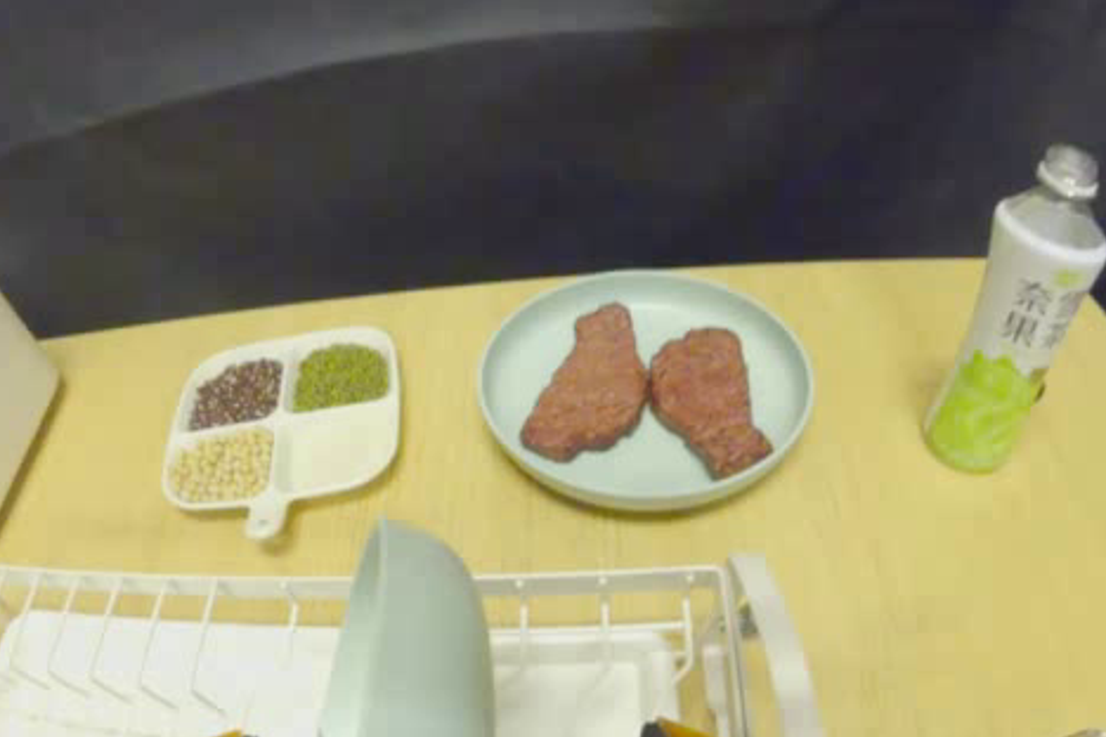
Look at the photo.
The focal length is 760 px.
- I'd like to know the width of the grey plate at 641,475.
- 0.210 meters.
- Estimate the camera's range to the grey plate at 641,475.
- 0.425 meters.
